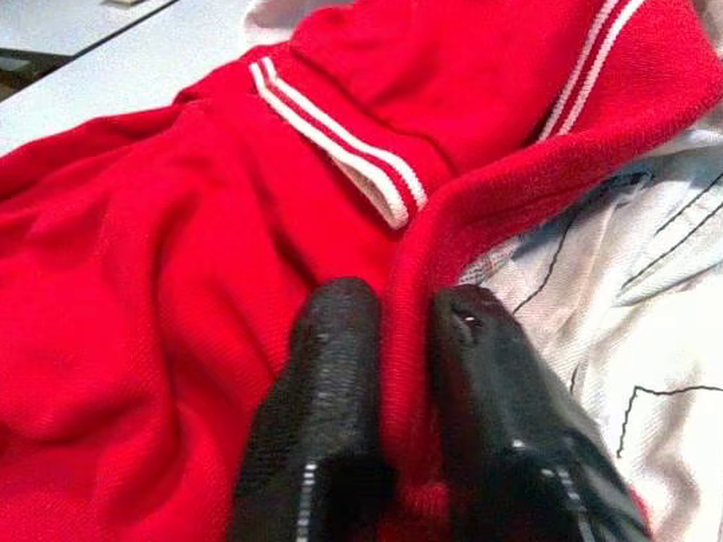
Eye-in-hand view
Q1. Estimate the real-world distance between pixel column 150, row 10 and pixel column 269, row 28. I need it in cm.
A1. Around 43.8 cm.

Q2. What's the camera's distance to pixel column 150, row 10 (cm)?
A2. Around 63.8 cm.

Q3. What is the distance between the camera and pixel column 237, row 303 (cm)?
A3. Around 12.1 cm.

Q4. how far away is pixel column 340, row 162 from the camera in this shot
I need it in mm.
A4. Around 143 mm.

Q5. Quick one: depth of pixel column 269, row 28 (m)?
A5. Around 0.293 m.

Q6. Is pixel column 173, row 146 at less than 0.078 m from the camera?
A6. Nope.

